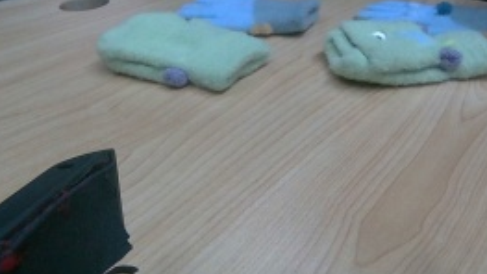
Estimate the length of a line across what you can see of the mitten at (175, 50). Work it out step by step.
Actual size ≈ 10.9 cm
Edges: (106, 33), (253, 70)
Size in the image = √((253 − 106)² + (70 − 33)²) = 152 px
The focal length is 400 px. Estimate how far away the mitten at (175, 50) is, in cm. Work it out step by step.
Distance = focal length × actual size ÷ size in the image = 400 × 10.9 ÷ 152 = 28.7 cm
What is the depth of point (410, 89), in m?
0.267
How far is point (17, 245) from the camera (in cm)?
6.0
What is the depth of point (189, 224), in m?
0.172
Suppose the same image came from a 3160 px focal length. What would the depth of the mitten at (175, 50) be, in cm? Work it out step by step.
Distance = focal length × actual size ÷ size in the image = 3160 × 10.9 ÷ 152 = 226.6 cm
